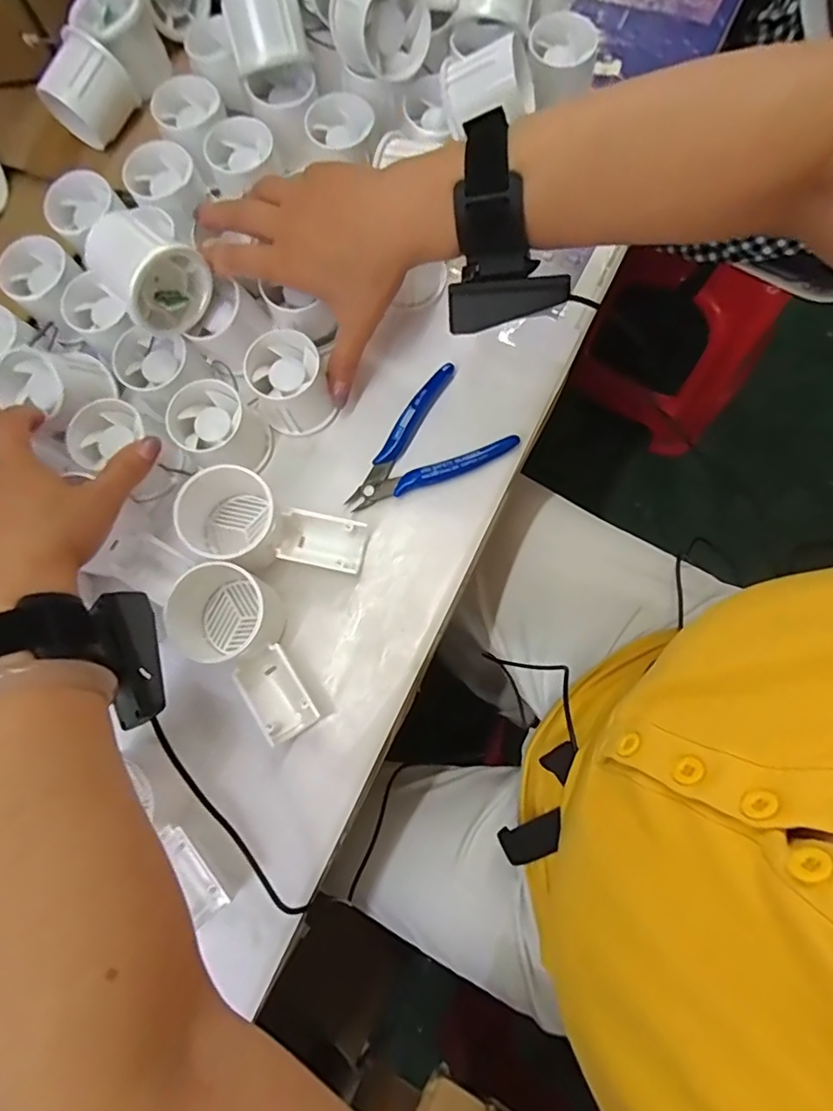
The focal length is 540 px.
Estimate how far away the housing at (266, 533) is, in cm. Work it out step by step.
Edges: (175, 499), (365, 550)
True span: about 13.2 cm
Span in the image = sqrt((365 - 175)^2 + (550 - 499)^2) = 197 px
Distance = focal length * true span / span in the image = 540 * 13.2 / 197 = 36.2 cm
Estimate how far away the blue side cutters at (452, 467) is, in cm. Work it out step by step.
Edges: (345, 505), (518, 436)
True span: about 13.2 cm
Span in the image = sqrt((518 - 345)^2 + (505 - 436)^2) = 186 px
Distance = focal length * true span / span in the image = 540 * 13.2 / 186 = 38.3 cm
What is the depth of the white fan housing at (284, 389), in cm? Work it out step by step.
Edges: (271, 330), (308, 436)
True span: about 7.9 cm
Span in the image = sqrt((308 - 271)^2 + (436 - 330)^2) = 112 px
Distance = focal length * true span / span in the image = 540 * 7.9 / 112 = 38.1 cm
